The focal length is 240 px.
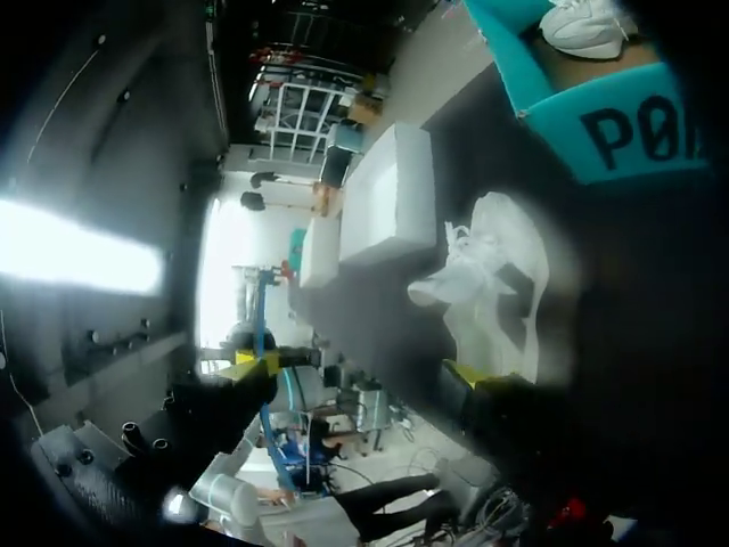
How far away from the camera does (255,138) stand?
4256 mm

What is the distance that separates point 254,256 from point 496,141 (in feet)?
14.521

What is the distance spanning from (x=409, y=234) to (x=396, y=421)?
193.7cm

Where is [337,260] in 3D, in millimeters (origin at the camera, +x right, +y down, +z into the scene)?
(-98, -72, 1199)

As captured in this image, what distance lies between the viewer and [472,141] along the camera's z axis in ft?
1.205

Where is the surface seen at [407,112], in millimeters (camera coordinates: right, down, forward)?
(513, -1670, 2028)

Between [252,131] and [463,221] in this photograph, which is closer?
[463,221]

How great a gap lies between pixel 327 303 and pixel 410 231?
952 millimetres

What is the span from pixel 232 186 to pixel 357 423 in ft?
15.293

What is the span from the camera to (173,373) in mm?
3452

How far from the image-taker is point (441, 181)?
0.462 metres

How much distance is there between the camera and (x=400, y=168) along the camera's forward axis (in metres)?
0.452

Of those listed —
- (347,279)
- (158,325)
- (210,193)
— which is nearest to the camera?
(347,279)

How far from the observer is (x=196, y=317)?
380.3cm

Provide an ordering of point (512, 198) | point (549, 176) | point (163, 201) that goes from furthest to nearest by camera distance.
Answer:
point (163, 201)
point (512, 198)
point (549, 176)

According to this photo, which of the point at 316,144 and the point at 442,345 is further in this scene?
the point at 316,144

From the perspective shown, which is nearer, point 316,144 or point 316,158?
point 316,144

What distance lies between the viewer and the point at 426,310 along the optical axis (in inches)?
19.19

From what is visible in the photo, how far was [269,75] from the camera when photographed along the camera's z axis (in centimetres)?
213.1

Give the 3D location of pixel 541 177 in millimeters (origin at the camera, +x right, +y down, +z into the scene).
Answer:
(254, -134, 239)

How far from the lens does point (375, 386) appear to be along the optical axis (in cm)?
197.7

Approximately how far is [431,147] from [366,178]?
28.2 cm

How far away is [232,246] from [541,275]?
4657mm
